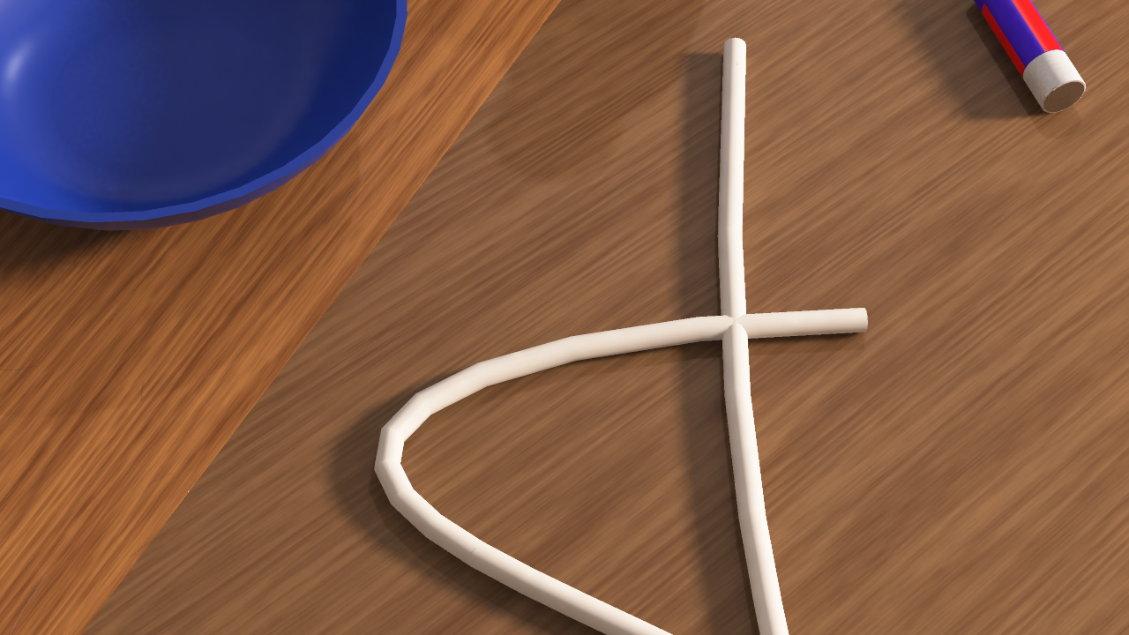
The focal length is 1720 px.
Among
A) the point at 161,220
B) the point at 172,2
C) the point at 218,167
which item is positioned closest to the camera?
the point at 161,220

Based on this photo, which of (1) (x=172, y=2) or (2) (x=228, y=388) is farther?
(1) (x=172, y=2)

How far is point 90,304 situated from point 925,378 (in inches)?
9.04

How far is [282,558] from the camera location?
0.431 metres

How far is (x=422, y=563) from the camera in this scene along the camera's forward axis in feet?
1.415

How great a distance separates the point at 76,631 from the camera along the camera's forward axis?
41.9 centimetres

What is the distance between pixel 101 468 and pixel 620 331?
0.462 feet

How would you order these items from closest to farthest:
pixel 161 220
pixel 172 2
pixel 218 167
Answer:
pixel 161 220 → pixel 218 167 → pixel 172 2

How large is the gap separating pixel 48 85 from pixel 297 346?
121 millimetres

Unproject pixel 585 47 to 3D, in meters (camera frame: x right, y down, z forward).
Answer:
(0.006, -0.084, 0.531)

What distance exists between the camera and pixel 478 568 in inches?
16.79

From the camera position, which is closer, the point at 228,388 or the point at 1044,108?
the point at 228,388

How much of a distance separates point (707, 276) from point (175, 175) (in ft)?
0.510

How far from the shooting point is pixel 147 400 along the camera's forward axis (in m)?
0.456

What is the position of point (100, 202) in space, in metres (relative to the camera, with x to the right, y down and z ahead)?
(-0.131, -0.032, 0.484)

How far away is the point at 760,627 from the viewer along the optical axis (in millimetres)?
419

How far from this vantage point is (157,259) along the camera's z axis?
482 mm

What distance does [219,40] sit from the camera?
524 millimetres

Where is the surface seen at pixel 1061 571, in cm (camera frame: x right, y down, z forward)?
(12.6, 6.4, 43.4)

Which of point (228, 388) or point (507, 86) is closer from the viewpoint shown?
point (228, 388)

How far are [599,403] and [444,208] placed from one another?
7.9 cm

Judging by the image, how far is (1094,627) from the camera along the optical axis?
42.5cm

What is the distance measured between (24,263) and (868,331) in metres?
0.236
